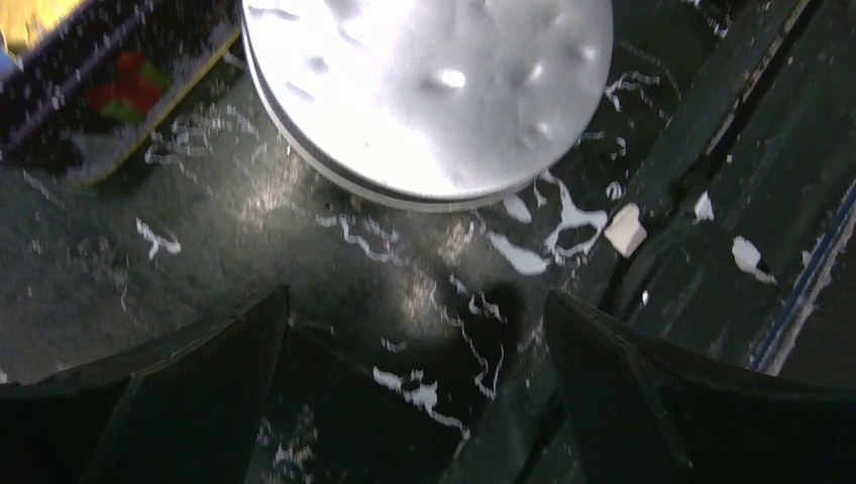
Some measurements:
claw tip to the round silver lid at (441, 91) distance: 77 millimeters.
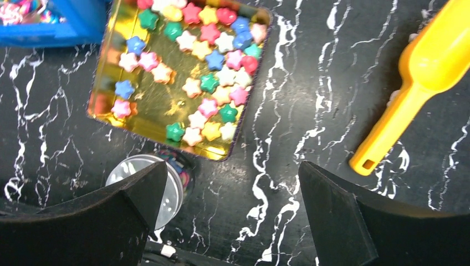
claw tip to the round silver lid at (136, 163) distance: 148 millimeters.
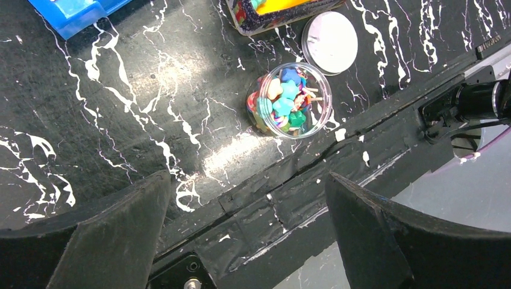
claw tip to the jar at (293, 124) distance: 180 millimeters.
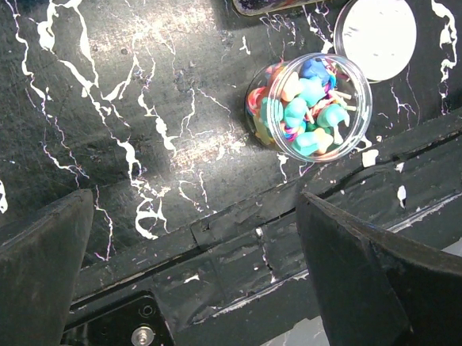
claw tip to the jar at (319, 136) distance: 170 millimeters.
